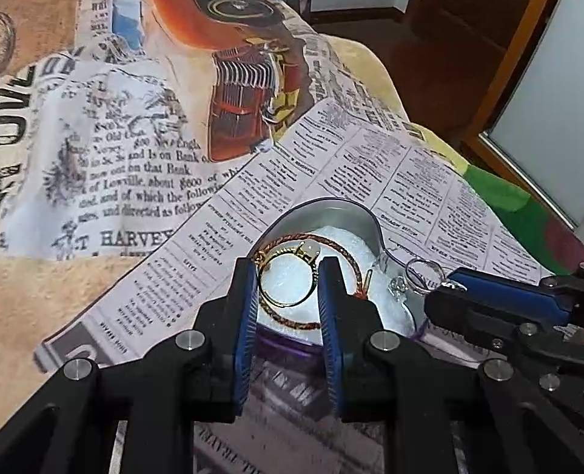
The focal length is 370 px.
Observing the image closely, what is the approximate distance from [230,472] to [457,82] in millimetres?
1936

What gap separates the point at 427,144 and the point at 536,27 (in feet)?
2.99

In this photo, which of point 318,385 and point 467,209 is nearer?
point 318,385

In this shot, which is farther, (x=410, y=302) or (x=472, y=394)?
(x=410, y=302)

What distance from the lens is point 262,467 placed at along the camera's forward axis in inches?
5.97

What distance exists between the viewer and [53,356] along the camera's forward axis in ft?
0.54

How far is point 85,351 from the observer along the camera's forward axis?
17.3cm

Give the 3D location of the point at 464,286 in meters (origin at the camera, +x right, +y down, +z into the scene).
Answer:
(0.074, 0.023, 0.148)

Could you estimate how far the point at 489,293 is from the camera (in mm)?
141

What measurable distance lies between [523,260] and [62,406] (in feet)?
0.93

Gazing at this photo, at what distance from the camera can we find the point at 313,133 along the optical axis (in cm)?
29.7

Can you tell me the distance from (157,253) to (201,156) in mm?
85

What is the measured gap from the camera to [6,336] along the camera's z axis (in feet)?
0.50

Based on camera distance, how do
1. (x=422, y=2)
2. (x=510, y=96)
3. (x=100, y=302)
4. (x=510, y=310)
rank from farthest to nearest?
(x=422, y=2), (x=510, y=96), (x=100, y=302), (x=510, y=310)

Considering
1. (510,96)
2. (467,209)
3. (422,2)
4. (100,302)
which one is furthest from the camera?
(422,2)

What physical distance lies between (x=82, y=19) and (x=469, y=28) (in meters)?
1.81

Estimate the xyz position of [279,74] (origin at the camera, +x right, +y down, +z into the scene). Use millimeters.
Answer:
(-13, -161, 347)

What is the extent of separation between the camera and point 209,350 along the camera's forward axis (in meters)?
0.08

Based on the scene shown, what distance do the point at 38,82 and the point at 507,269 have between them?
0.39 metres

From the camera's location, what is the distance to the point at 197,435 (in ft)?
0.52

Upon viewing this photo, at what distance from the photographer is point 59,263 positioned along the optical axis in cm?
19.5

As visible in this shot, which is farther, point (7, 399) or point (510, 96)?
point (510, 96)

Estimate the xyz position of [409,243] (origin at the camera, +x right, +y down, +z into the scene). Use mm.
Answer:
(78, 6, 242)
